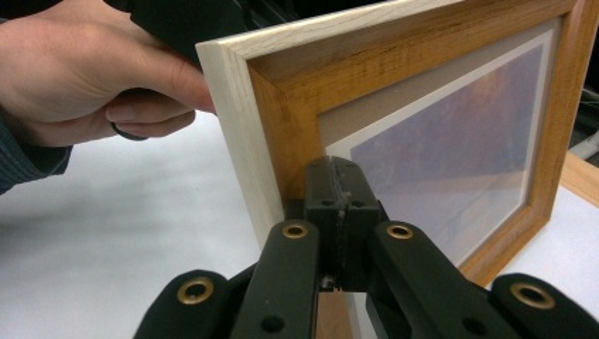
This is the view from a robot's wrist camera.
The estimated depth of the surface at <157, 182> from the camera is 288 mm.
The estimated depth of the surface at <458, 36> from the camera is 154 mm.
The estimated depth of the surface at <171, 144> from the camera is 326 mm.
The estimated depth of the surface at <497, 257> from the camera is 239 mm.
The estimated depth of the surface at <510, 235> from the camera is 248 mm.
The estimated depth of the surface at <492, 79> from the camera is 188 mm.
